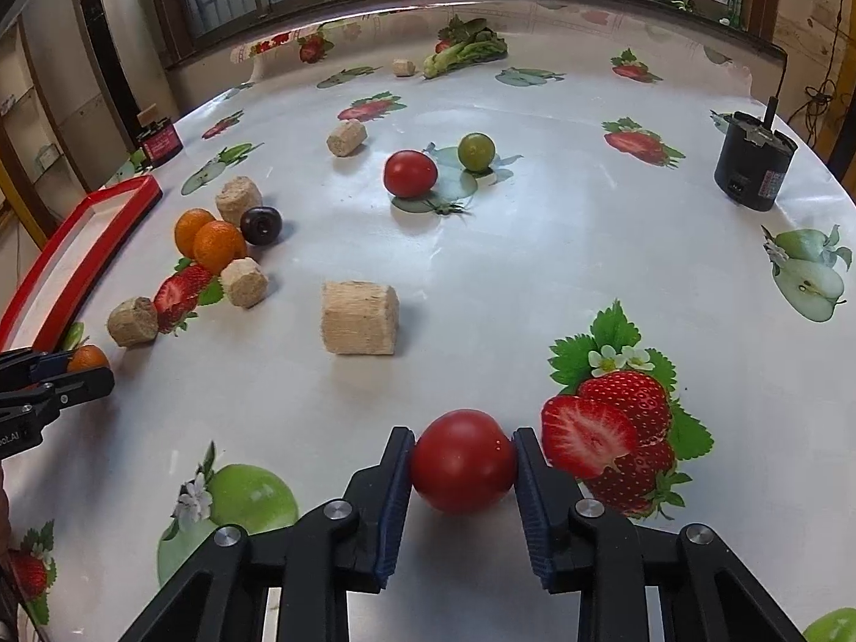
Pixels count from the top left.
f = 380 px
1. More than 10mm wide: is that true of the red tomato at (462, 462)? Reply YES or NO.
YES
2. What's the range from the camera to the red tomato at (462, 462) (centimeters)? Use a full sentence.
From the lens, the red tomato at (462, 462) is about 9.9cm away.
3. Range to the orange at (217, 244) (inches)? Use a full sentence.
The orange at (217, 244) has a depth from the camera of 7.0in.
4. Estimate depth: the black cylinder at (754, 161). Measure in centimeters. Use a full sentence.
In this image, the depth of the black cylinder at (754, 161) is roughly 18.5cm.
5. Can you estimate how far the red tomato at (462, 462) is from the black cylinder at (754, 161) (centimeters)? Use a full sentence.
Going straight from the black cylinder at (754, 161) to the red tomato at (462, 462) covers 28.0cm.
